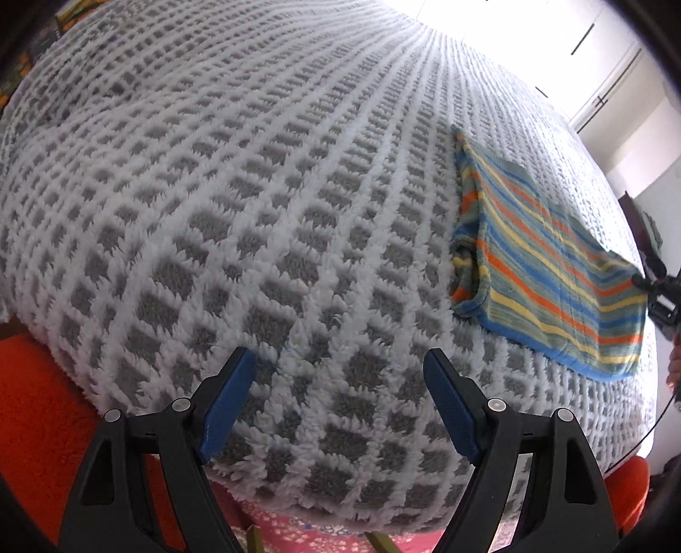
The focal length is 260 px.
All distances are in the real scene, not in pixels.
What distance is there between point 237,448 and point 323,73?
15.35 inches

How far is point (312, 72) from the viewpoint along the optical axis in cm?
26.1

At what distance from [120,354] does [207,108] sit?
223mm

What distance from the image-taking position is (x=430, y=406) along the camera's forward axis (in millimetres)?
130

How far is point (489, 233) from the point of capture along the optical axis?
7.24 inches

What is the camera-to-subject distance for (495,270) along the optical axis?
0.571 ft

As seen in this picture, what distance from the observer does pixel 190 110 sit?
182 mm

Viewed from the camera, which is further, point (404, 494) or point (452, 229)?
point (452, 229)

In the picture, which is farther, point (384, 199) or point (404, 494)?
point (384, 199)

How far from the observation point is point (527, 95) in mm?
689

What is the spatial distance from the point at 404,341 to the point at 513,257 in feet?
0.456

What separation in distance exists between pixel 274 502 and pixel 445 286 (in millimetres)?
168

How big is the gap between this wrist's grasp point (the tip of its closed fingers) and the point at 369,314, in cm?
2.7

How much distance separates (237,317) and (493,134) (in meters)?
0.462

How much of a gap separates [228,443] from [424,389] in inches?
4.21

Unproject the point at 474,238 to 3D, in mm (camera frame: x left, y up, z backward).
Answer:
(-107, 34, -186)

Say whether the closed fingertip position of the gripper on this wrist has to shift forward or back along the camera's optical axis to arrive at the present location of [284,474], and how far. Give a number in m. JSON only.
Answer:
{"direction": "back", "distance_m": 0.032}

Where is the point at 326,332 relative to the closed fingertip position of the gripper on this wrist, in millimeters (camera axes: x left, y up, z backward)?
(6, 8, -3)

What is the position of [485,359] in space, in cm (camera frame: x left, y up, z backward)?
(-10.0, -5.3, -15.2)

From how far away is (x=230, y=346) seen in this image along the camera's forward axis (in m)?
0.119

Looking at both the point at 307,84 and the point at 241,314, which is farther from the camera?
the point at 307,84

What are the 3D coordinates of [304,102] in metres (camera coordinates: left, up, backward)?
(0.035, 0.185, -0.226)

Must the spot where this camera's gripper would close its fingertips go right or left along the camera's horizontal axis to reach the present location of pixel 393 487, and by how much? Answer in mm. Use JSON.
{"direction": "right", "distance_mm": 29}

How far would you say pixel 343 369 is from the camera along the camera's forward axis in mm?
128

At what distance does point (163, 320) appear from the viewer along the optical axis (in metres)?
0.113
